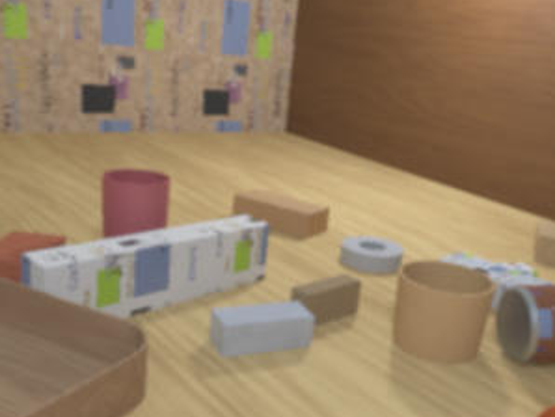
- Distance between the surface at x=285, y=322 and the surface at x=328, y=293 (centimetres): 6.9
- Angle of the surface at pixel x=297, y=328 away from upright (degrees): 1
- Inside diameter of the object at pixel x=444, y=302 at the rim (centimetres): 7.6
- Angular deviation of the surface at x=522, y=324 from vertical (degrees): 0
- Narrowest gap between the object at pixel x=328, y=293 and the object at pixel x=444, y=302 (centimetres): 4.4
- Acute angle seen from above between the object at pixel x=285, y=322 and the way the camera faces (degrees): 66
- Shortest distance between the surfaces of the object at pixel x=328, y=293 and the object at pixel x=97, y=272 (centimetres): 8.5
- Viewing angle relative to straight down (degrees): 75
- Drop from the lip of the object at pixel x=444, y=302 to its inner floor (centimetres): 6.0
